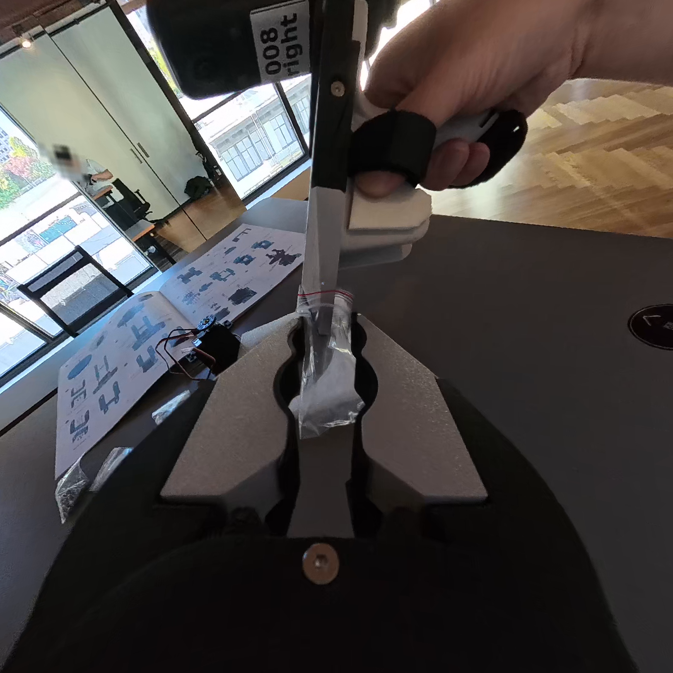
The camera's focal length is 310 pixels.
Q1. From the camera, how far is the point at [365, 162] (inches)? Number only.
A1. 5.4

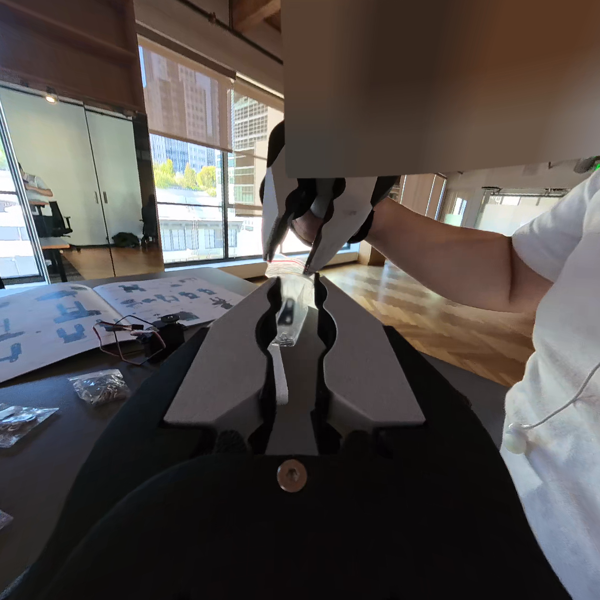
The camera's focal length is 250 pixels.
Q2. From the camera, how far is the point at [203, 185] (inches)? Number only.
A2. 140.9

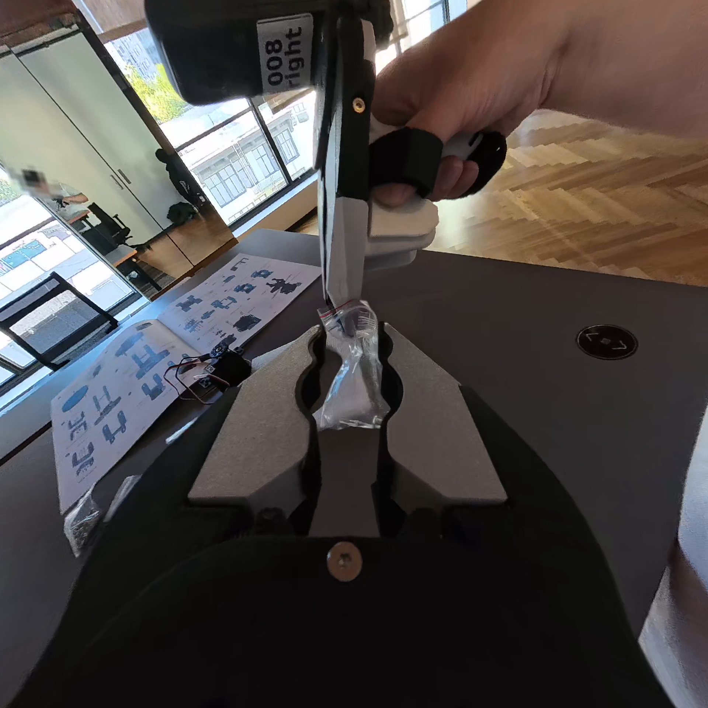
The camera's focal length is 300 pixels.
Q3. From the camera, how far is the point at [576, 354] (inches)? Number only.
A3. 8.7

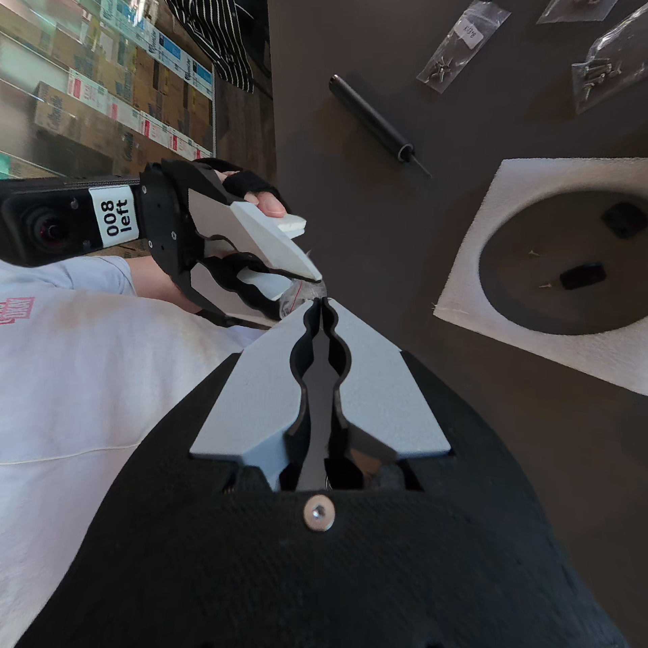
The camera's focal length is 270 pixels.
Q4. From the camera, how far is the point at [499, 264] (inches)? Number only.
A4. 7.6

